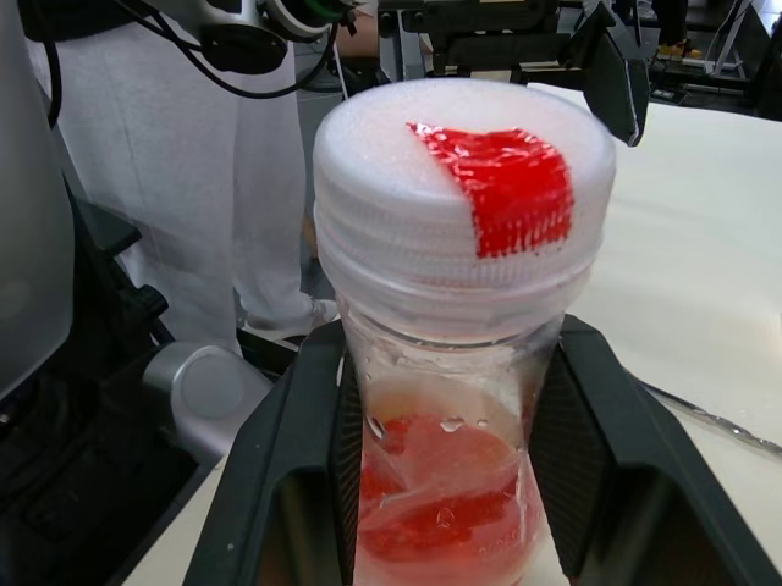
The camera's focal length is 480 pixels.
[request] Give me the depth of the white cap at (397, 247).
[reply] 57 millimetres
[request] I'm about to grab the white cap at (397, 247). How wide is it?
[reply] 37 millimetres
